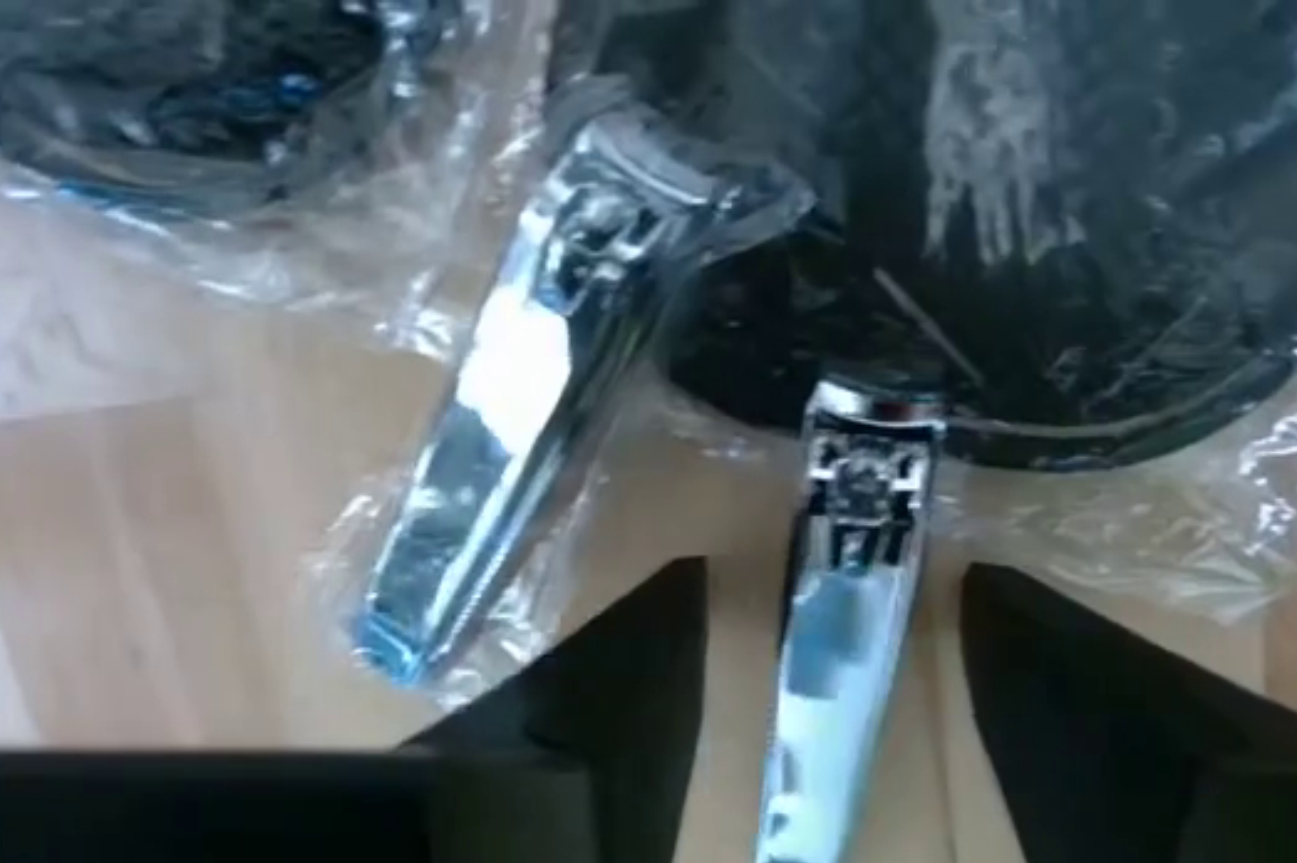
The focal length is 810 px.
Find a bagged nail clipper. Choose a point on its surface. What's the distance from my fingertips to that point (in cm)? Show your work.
Where the fingertips would meet: pixel (837, 588), depth ≈ 10.9 cm
Bagged nail clipper: pixel (844, 584), depth ≈ 7.7 cm
Forward = object depth − fingertip depth = 7.7 − 10.9 = -3.2 cm
Right of the fingertips ≈ -0.2 cm
Down from the fingertips ≈ -0.6 cm
Straight-line distance = √(forward² + right² + down²) = √((-3.2)² + (-0.2)² + (-0.6)²) = 3.3 cm
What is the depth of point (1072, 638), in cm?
8.0
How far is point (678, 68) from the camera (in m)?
0.072
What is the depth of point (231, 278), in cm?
8.2
